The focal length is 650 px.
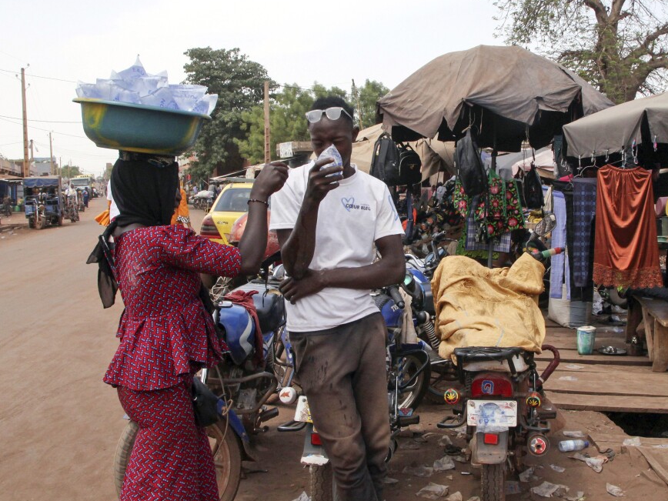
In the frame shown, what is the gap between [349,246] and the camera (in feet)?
9.02

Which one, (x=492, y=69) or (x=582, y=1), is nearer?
(x=492, y=69)

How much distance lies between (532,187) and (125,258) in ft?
21.2

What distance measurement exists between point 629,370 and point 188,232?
189 inches

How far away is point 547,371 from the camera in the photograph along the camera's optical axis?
4228mm

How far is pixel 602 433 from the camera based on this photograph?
4.58 metres

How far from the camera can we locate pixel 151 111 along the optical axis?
2.64 m

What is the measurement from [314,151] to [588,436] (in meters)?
3.09

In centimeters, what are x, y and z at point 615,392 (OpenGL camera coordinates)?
(236, -119, -517)

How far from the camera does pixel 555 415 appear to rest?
13.2 ft

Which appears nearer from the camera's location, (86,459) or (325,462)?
(325,462)

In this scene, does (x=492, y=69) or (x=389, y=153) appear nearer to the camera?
(x=492, y=69)

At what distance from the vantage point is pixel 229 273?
251cm

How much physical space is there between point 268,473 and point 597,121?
184 inches

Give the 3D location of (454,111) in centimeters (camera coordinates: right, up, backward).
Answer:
(126, 145, -667)

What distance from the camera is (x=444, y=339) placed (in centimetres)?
407

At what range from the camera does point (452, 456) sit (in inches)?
173

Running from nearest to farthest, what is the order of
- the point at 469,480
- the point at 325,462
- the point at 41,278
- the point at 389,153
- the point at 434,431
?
the point at 325,462
the point at 469,480
the point at 434,431
the point at 389,153
the point at 41,278

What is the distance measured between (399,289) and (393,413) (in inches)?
47.2

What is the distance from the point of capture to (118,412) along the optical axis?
551 centimetres

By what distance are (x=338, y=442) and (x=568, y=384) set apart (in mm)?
3448

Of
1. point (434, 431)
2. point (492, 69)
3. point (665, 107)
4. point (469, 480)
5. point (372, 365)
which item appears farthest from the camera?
point (492, 69)

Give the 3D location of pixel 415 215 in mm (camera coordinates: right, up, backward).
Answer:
(1602, 671, -12445)
